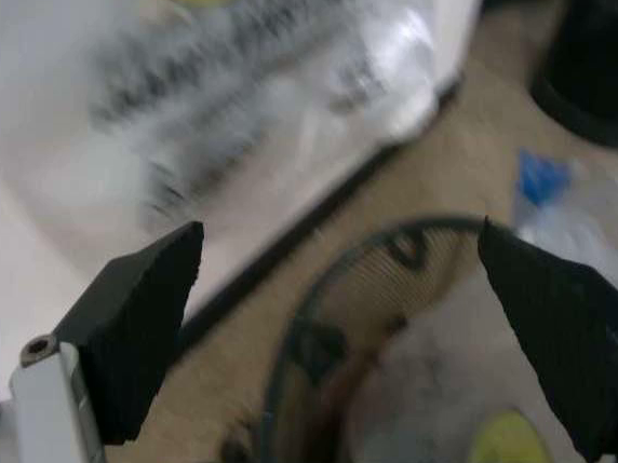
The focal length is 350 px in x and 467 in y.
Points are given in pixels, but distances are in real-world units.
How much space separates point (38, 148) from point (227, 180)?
0.404 feet

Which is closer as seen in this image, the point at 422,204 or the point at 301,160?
the point at 301,160

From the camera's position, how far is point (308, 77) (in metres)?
0.298

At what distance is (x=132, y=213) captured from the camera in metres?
0.239

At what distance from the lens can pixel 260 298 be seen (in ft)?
1.570

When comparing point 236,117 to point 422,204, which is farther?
point 422,204

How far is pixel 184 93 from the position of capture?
0.230 metres

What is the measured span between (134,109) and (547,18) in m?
0.928

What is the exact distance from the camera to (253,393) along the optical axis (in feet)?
1.388

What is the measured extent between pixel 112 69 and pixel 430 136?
0.545 metres

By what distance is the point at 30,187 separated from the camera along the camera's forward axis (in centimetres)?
19.6

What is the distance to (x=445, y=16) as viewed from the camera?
0.579 metres

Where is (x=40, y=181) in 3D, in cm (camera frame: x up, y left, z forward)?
(2.1, 15.3, 19.8)

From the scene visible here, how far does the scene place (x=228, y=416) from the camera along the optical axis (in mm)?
409

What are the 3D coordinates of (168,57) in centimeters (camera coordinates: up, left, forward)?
(8.0, 8.7, 21.5)

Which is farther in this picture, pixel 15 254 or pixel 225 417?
pixel 225 417

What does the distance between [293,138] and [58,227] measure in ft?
0.599

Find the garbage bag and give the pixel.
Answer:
[572, 209]
